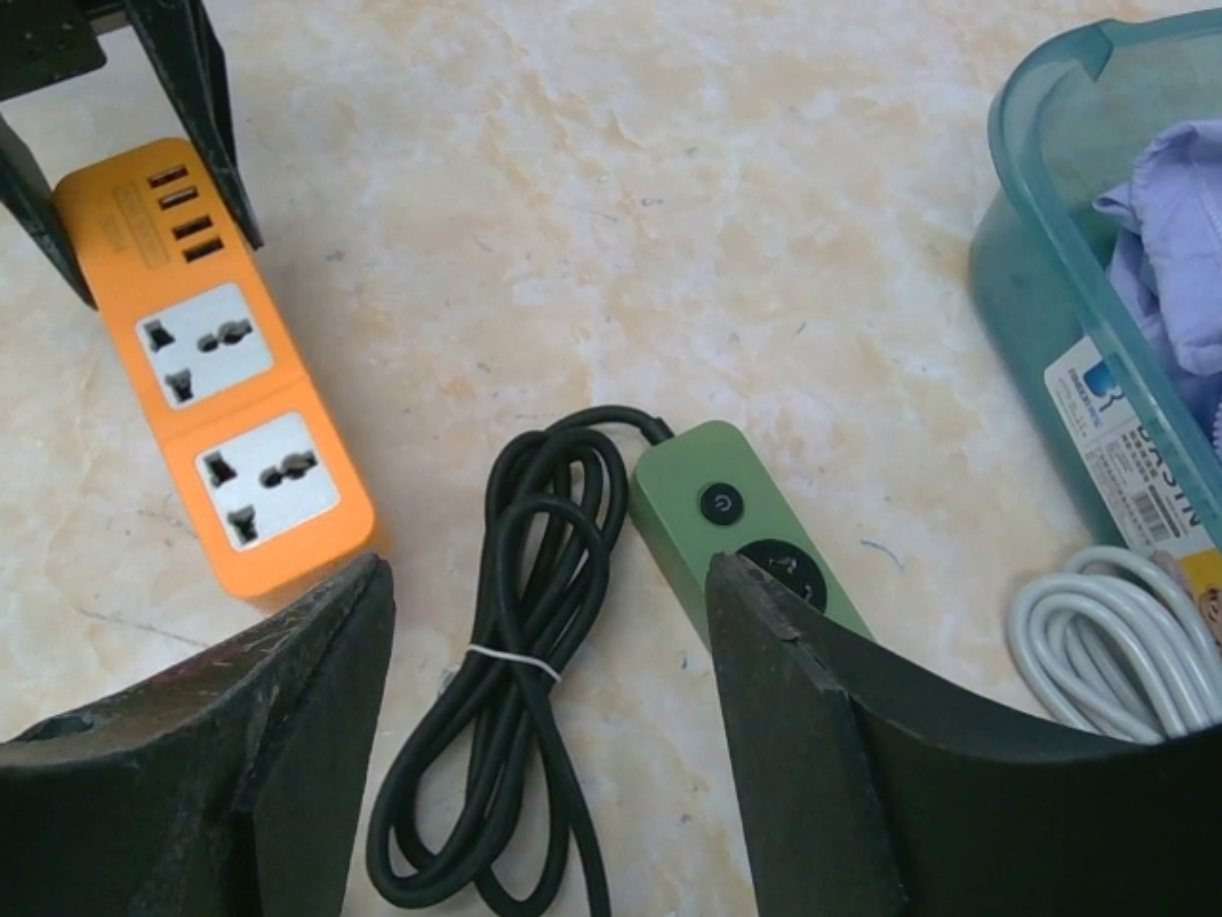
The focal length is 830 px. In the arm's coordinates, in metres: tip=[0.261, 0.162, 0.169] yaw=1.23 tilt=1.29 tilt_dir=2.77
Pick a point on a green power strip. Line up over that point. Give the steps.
Green power strip: pixel (709, 511)
Spot straight below the gripper: (517, 691)
Error right in the image ≈ 0.066 m
Error up in the image ≈ 0.063 m
Image right, in the arm's axes = (cos(yaw), sin(yaw)) = (cos(1.23), sin(1.23)) = (0.334, 0.942)
Image up, in the arm's axes = (-sin(yaw), cos(yaw)) = (-0.942, 0.334)
Move = error right · image right + error up · image up = 0.066 · (0.334, 0.942) + 0.063 · (-0.942, 0.334) = (-0.037, 0.083) m
Goal = tip + move = (0.261, 0.162) + (-0.037, 0.083) = (0.224, 0.245) m
Distance to move = √((-0.037)² + 0.083²) = 0.091 m
Lined up before moving (within 0.02 m)? 0.091 ≥ 0.02, so no
